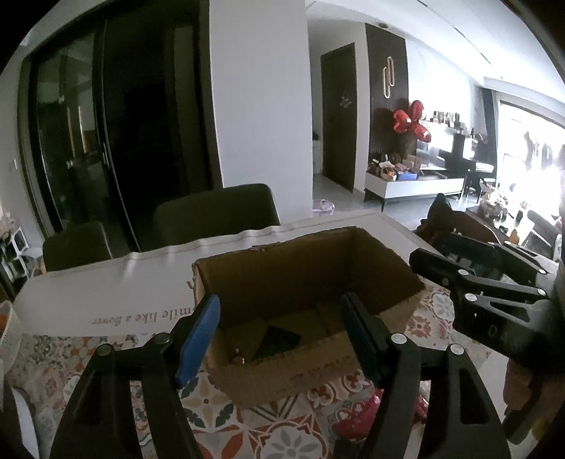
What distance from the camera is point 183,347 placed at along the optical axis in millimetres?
71

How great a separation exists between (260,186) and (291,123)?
802mm

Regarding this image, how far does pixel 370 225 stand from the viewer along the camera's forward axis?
0.604 m

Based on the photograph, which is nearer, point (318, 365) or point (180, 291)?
point (318, 365)

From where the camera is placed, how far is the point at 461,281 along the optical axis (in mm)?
91

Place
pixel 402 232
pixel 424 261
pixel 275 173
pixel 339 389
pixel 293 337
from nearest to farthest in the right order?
pixel 424 261 < pixel 339 389 < pixel 293 337 < pixel 402 232 < pixel 275 173

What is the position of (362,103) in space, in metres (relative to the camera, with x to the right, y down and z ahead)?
(0.989, -1.633, 2.100)

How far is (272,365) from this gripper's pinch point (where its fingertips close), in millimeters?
69

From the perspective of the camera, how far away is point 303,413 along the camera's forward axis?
21.3cm

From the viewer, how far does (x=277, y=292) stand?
31.5cm

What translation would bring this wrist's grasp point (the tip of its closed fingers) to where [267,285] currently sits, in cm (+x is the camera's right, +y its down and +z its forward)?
(-1.8, 2.9, 17.0)

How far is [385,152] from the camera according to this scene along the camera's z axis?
2.323 m

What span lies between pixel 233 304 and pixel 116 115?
1460 mm

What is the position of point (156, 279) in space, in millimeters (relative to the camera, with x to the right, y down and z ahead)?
(-288, 94, 446)

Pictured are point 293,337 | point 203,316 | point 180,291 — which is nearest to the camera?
point 203,316

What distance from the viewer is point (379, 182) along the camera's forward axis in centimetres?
218.1

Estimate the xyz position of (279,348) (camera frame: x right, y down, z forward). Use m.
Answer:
(-0.001, 0.161, 0.294)

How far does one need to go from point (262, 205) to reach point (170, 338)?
1.909 ft

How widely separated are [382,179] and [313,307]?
7.222 feet

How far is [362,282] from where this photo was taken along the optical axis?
316mm

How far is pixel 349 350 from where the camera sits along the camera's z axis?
0.187 metres

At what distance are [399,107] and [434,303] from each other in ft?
8.894

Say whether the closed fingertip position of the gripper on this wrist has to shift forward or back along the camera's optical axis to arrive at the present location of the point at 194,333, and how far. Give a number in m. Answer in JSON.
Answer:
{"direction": "back", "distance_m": 0.049}

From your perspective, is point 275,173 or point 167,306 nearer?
point 167,306

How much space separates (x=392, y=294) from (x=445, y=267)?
0.159 meters

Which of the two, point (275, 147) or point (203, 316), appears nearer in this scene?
point (203, 316)

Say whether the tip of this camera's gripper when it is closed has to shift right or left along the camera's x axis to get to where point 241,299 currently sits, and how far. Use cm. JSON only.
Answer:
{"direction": "left", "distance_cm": 5.5}
